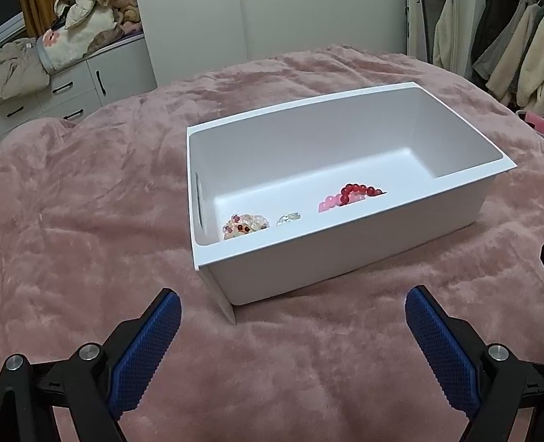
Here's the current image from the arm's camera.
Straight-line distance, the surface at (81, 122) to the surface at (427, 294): 71 cm.
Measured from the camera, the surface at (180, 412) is 20 cm away.
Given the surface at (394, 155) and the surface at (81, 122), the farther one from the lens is the surface at (81, 122).
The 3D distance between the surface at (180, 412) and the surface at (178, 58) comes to 116 cm.
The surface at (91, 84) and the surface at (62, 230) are 129 cm apart.
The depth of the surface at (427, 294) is 10 cm.
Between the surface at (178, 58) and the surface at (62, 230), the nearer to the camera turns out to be the surface at (62, 230).
